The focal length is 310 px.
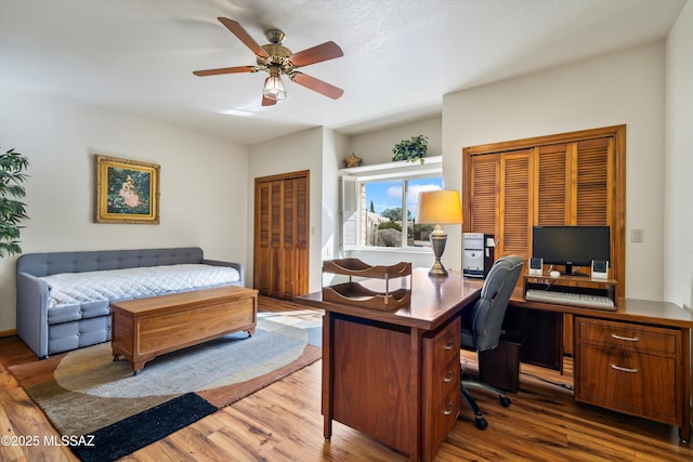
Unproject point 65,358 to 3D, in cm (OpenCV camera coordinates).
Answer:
(-250, 114, 277)

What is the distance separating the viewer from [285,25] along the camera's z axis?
233 centimetres

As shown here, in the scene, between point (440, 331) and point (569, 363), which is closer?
point (440, 331)

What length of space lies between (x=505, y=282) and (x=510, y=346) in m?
0.70

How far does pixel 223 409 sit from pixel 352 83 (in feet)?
10.3

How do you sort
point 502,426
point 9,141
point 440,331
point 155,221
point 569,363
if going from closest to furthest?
point 440,331 → point 502,426 → point 569,363 → point 9,141 → point 155,221

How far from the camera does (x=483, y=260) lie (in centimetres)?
257

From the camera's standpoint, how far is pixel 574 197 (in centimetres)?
290

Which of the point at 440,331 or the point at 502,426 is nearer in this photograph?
the point at 440,331

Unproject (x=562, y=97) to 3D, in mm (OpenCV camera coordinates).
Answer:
(2010, -1239, 2898)

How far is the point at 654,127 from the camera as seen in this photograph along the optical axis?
254cm

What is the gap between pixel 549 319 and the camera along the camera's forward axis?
8.17ft

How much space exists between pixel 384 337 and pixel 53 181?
437cm

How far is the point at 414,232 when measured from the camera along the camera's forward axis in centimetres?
465

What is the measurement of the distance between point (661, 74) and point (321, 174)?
3.71 m

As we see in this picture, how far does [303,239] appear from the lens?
500 centimetres

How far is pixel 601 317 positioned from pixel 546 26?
2.10m

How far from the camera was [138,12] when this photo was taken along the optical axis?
7.16 ft

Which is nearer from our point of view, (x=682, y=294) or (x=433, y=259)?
(x=682, y=294)

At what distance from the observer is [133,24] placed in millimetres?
2316

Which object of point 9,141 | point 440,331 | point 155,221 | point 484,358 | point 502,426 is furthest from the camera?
point 155,221

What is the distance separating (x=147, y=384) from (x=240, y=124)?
11.8 ft

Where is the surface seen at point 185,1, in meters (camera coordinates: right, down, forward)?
(-1.07, -1.53, 2.07)
